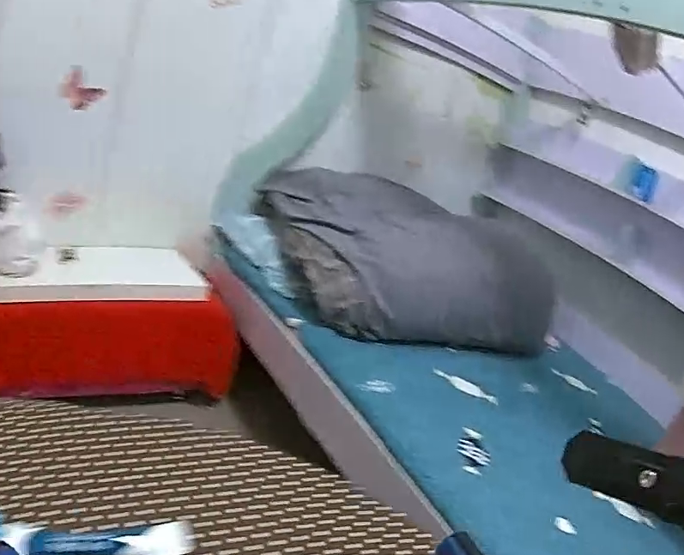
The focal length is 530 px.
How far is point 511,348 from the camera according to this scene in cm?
160.4

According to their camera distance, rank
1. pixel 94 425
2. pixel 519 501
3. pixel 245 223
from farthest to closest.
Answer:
pixel 245 223 → pixel 519 501 → pixel 94 425

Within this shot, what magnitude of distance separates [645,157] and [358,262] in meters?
1.246

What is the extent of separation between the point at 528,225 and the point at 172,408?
1.569 meters

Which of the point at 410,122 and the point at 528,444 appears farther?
the point at 410,122

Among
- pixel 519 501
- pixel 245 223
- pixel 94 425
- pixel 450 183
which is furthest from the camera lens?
pixel 450 183

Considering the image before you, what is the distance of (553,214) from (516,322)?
66.6cm

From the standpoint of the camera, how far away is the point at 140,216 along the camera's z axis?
1579mm

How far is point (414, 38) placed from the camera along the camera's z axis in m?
1.796

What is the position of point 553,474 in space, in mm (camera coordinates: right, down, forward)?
(482, 395, 1033)

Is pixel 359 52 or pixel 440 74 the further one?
pixel 440 74

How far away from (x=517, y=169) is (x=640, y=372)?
0.962 meters

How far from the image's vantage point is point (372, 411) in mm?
1046

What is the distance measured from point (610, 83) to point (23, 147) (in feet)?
6.697

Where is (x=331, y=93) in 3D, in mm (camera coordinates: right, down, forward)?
(-10, -634, 1738)

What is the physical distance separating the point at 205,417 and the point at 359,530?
1274 millimetres

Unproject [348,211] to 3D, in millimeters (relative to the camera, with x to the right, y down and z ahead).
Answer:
(24, -191, 1526)

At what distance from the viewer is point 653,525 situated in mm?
969

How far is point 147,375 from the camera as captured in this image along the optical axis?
4.574 feet

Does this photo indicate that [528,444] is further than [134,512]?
Yes

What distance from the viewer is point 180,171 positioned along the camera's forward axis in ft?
5.219

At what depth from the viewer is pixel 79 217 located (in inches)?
57.73

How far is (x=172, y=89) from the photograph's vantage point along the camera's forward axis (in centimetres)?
147.8
